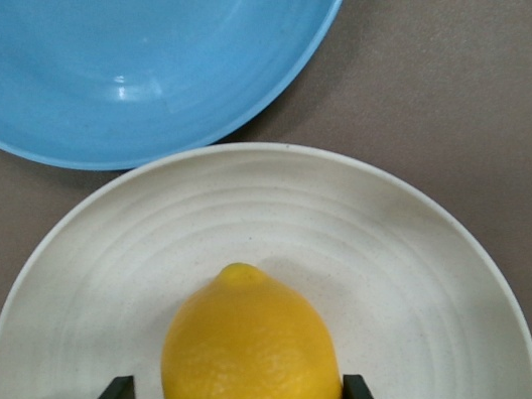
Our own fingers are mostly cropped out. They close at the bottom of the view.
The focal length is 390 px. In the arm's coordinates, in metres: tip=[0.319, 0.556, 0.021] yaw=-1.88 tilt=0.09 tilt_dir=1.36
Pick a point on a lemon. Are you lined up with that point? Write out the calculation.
Lemon: at (250, 374)
Spot straight below the gripper: (238, 385)
Offset right in the image ≈ 0.010 m
Offset up in the image ≈ 0.025 m
Image right, in the arm's axes = (cos(yaw), sin(yaw)) = (cos(-1.88), sin(-1.88)) = (-0.304, -0.953)
Image up, in the arm's axes = (-sin(yaw), cos(yaw)) = (0.953, -0.304)
Move = offset right × image right + offset up × image up = 0.010 × (-0.304, -0.953) + 0.025 × (0.953, -0.304) = (0.021, -0.017) m
Goal = tip + move = (0.319, 0.556) + (0.021, -0.017) = (0.340, 0.539) m
Length of the move = √(0.021² + (-0.017)²) = 0.027 m
Lined up (within 0.02 m)? 0.027 ≥ 0.02, so no
